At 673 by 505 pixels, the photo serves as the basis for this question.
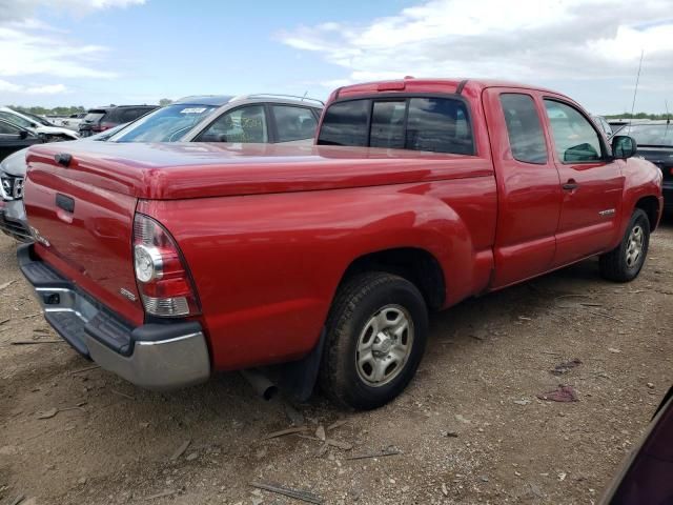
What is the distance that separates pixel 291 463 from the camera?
8.60 ft

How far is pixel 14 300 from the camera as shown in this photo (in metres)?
4.75

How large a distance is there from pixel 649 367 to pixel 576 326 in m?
0.72

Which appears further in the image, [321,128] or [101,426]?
[321,128]

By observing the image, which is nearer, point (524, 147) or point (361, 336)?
point (361, 336)

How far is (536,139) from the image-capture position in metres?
3.93

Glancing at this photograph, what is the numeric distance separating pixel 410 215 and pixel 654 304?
3160mm

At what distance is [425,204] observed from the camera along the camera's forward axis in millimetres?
2953

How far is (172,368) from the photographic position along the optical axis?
7.16ft

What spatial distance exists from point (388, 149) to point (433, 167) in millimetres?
864

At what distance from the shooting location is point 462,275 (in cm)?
329

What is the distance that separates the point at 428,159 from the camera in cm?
313

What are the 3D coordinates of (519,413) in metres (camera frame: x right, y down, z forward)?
(1.02, 0.90, 3.04)

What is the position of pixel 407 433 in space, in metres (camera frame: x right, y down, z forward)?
(0.37, 0.94, 2.85)

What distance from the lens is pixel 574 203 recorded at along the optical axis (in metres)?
4.17

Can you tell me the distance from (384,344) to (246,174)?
1267 millimetres

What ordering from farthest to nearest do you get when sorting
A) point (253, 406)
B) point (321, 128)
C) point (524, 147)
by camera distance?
point (321, 128) > point (524, 147) > point (253, 406)

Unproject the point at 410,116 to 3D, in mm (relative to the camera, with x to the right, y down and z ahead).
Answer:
(533, -980, 3943)

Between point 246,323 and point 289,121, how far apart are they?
182 inches

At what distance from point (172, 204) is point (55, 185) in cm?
107

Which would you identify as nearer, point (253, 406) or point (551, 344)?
point (253, 406)

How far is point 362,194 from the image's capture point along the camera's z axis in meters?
2.65

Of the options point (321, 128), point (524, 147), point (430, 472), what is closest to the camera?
point (430, 472)
